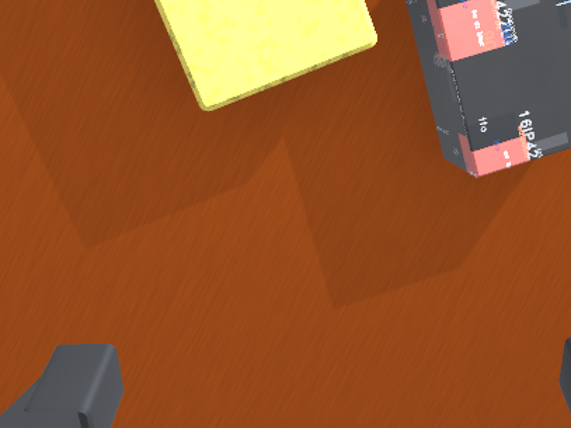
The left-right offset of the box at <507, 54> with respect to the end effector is 2.6 inches right.
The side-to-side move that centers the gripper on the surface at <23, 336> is 5.2 inches left.
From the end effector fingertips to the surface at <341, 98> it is 7.8 inches.
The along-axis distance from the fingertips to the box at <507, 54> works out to 6.7 inches.
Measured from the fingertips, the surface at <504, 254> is 9.1 inches away.
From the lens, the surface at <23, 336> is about 11.9 inches away.
